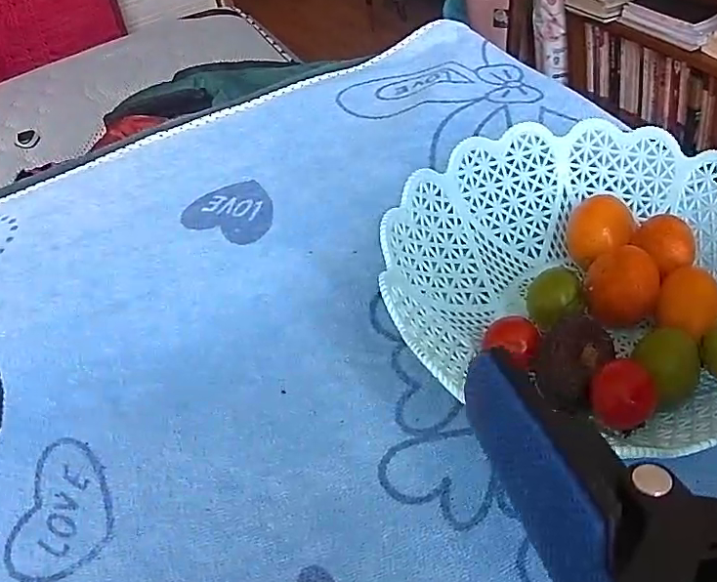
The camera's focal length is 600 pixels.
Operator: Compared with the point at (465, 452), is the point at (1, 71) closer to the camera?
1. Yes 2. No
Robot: 2
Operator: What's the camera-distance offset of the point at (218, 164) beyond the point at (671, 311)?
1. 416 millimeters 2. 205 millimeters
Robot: 2
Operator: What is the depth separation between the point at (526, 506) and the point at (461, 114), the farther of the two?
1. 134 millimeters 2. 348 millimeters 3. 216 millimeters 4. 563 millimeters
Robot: 2
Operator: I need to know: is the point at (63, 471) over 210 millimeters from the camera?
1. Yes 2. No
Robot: 1
